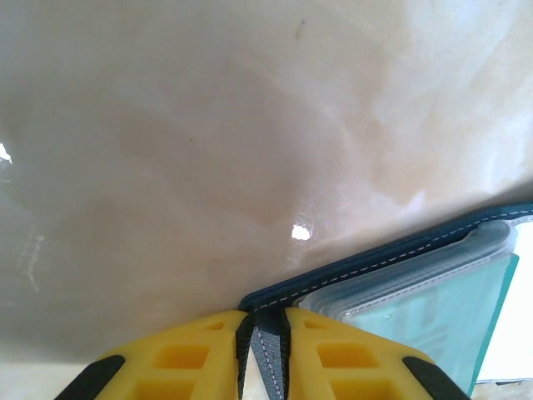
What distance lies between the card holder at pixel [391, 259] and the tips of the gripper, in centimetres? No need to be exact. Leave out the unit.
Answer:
4
